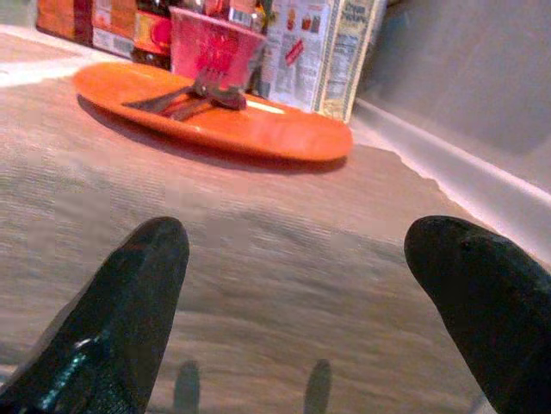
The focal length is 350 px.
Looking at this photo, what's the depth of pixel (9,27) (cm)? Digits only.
45.5

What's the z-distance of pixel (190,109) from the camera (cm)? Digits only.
27.7

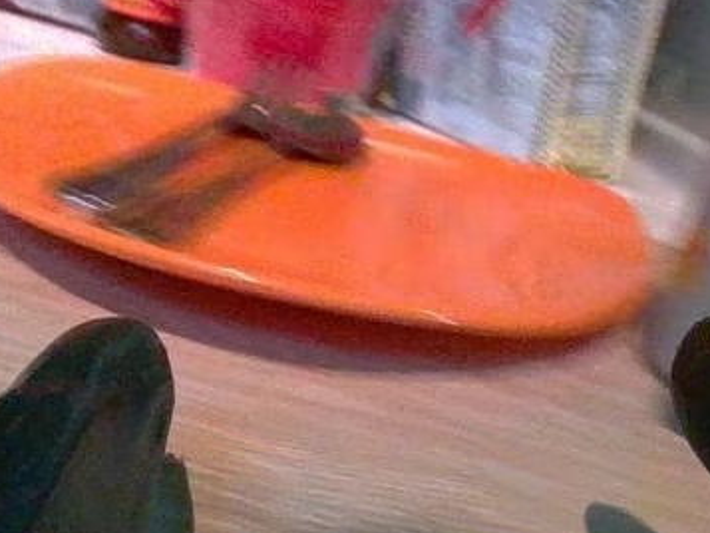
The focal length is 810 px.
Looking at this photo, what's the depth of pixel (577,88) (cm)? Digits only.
42.1

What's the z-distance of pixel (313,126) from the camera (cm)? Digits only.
31.3

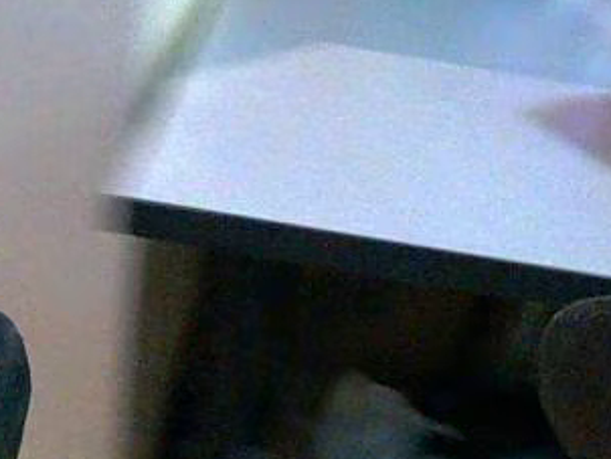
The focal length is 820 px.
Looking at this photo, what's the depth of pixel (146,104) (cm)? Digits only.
42.4

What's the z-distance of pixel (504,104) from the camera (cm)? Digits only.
53.9

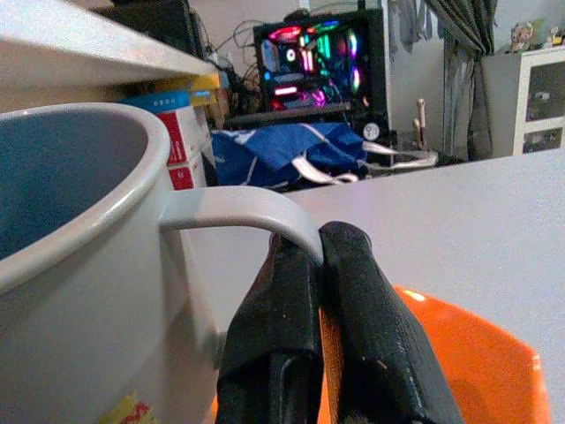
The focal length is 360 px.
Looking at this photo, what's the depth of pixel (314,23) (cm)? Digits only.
113.9

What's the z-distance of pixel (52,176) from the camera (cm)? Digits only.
12.0

